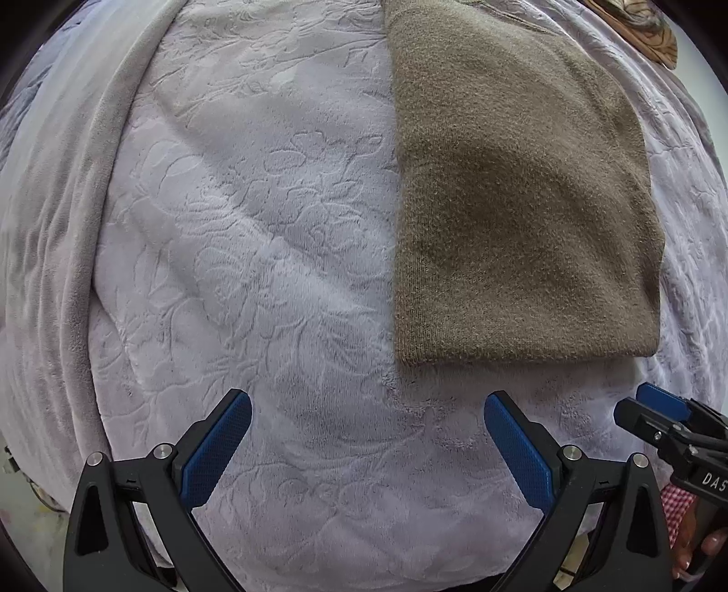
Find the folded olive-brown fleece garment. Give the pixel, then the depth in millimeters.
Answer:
(514, 218), 178 millimeters

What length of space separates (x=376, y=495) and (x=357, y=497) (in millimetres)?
17

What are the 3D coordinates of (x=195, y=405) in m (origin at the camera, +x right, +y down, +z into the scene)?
(-0.158, 0.092, 0.216)

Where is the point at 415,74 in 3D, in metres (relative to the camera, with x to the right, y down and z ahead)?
(0.040, -0.186, 0.164)

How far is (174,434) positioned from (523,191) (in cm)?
37.8

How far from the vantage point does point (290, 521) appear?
0.207 metres

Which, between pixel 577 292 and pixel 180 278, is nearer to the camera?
pixel 577 292

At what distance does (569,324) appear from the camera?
0.187m

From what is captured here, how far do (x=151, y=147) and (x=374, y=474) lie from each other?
16.92 inches

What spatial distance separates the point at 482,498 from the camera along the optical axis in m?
0.213

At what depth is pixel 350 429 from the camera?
0.706 ft

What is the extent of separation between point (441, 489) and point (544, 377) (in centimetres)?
14.2

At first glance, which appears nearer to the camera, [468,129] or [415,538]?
[468,129]

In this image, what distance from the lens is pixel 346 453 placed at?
0.704 ft

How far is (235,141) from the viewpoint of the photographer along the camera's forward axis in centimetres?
22.2

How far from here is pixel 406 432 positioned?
21.7 centimetres

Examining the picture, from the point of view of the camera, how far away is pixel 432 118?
164 millimetres

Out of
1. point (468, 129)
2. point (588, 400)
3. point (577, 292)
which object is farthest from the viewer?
point (588, 400)
